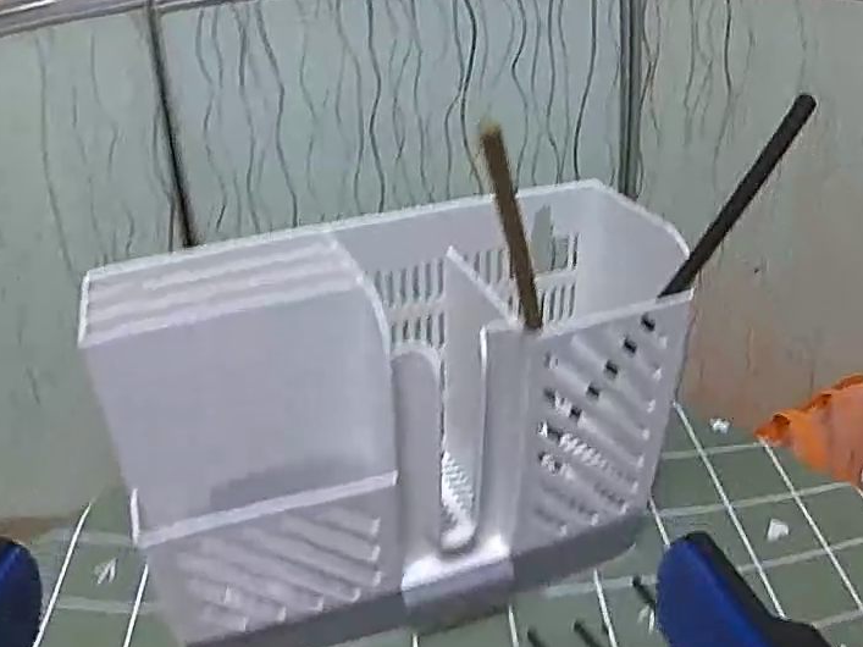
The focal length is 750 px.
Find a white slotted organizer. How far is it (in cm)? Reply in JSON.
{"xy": [346, 441], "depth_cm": 28.4}
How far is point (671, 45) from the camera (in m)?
0.626
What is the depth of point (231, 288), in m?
0.272
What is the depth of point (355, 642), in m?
0.335
